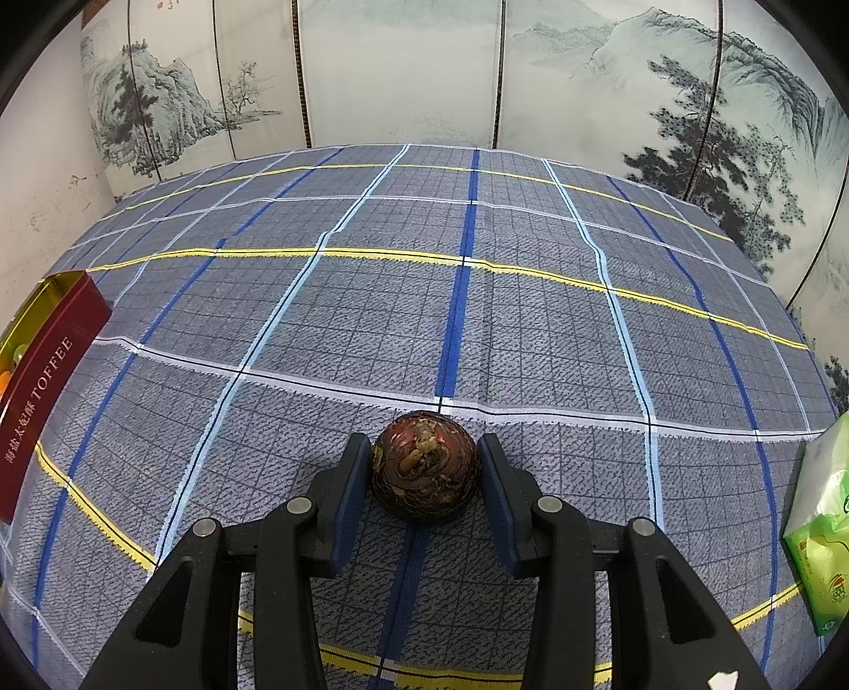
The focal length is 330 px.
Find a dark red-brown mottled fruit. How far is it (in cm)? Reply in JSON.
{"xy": [425, 465], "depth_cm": 9.9}
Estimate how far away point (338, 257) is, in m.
0.215
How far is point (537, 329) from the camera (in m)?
0.170
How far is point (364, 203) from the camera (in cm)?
27.5
